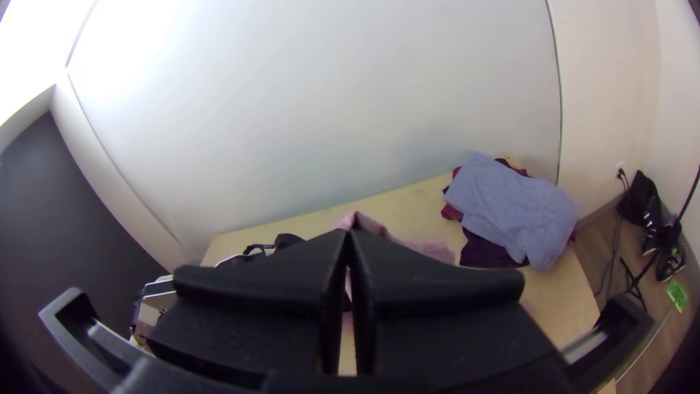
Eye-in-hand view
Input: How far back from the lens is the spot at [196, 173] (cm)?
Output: Approx. 84.3 centimetres.
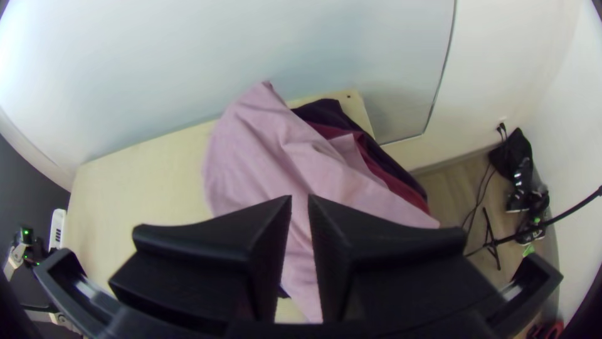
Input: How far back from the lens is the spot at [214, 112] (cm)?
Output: Approx. 52.1 centimetres.
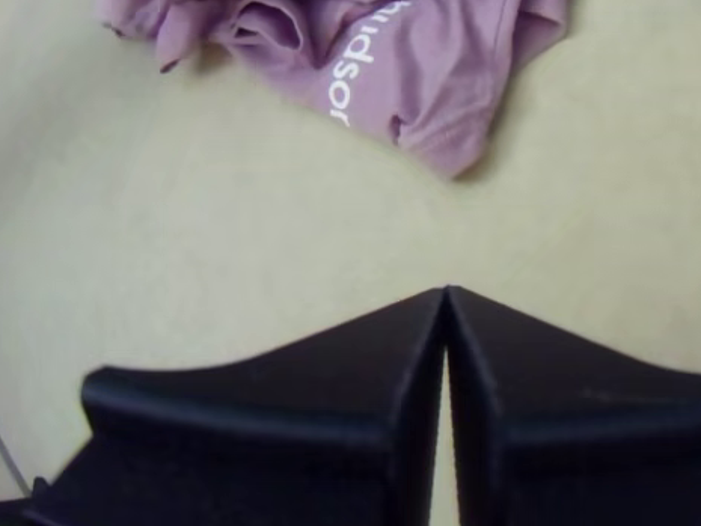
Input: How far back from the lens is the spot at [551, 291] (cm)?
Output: Approx. 19.4 centimetres.
